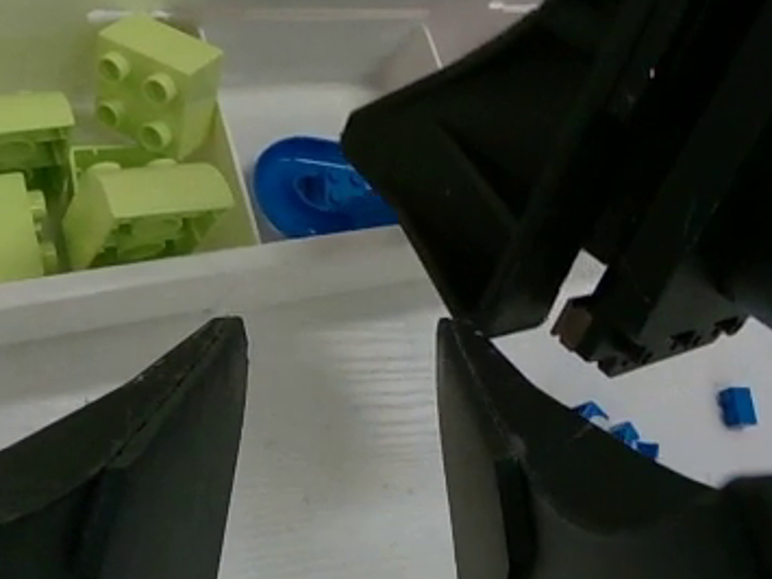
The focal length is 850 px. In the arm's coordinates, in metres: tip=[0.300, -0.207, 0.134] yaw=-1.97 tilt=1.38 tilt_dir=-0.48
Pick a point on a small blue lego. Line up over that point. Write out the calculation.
Small blue lego: at (736, 399)
Spot straight below the gripper: (195, 480)
Offset right in the image ≈ 0.219 m
Offset up in the image ≈ 0.049 m
Image right, in the arm's axes = (cos(yaw), sin(yaw)) = (cos(-1.97), sin(-1.97)) = (-0.389, -0.921)
Image up, in the arm's axes = (-sin(yaw), cos(yaw)) = (0.921, -0.389)
Move = offset right × image right + offset up × image up = 0.219 × (-0.389, -0.921) + 0.049 × (0.921, -0.389) = (-0.040, -0.221) m
Goal = tip + move = (0.300, -0.207) + (-0.040, -0.221) = (0.260, -0.428) m
Length of the move = √((-0.040)² + (-0.221)²) = 0.225 m
Lined up to begin with (within 0.02 m)? 0.225 ≥ 0.02, so no
